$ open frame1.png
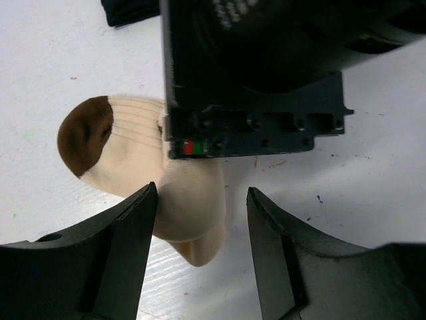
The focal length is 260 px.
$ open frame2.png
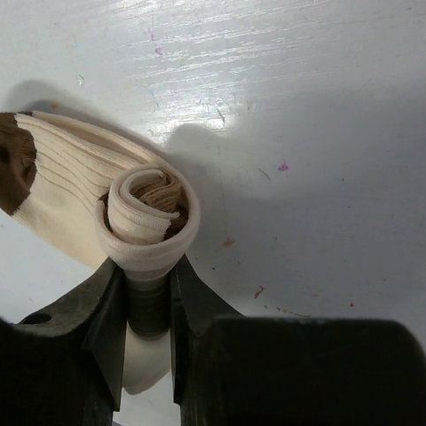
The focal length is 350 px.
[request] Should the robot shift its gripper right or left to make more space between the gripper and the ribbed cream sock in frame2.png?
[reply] right
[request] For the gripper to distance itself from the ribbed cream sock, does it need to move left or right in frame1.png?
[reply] right
